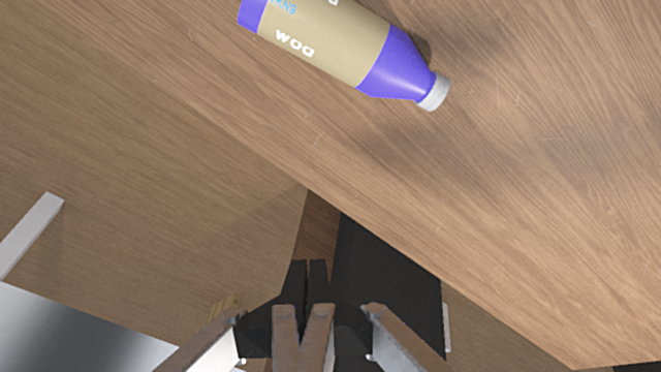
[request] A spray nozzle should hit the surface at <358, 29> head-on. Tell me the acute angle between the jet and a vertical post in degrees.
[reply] 50°
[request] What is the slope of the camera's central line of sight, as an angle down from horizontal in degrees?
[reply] 42°
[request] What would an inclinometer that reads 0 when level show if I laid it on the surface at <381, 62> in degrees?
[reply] 25°
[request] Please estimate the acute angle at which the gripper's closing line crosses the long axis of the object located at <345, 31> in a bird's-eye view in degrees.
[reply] 29°
